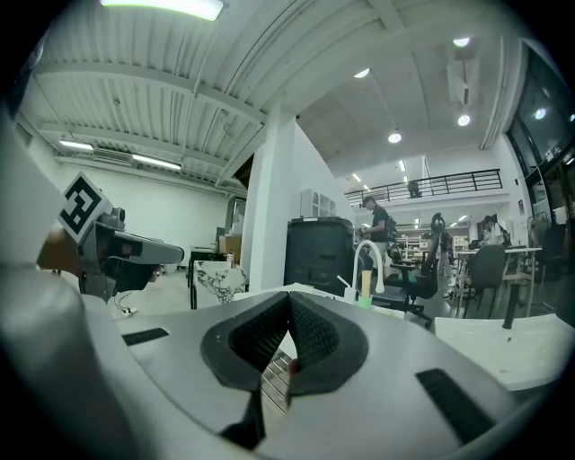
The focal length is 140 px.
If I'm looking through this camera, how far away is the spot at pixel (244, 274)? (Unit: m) ~1.292 m
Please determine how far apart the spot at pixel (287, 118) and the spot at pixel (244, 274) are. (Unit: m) ~1.840 m
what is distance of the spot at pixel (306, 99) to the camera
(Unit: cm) ~123.5 cm
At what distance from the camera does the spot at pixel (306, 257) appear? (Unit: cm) ~116.7 cm
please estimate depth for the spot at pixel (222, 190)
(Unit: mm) ~4010 mm
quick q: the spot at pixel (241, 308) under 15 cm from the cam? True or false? true
